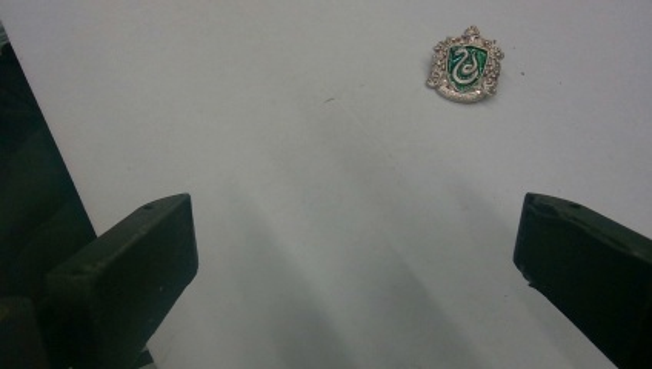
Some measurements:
<question>Give me the depth of the small badge at (465, 66).
A) 6 inches
B) 46 inches
C) 12 inches
D) 24 inches</question>
<answer>A</answer>
<question>Report the point-to-point distance between the point at (339, 223) and the small badge at (465, 66).
A) 19 inches
B) 4 inches
C) 9 inches
D) 2 inches</question>
<answer>B</answer>
<question>Now find how far the point at (339, 196) is from the point at (369, 252).
A) 1 inch
B) 2 inches</question>
<answer>A</answer>
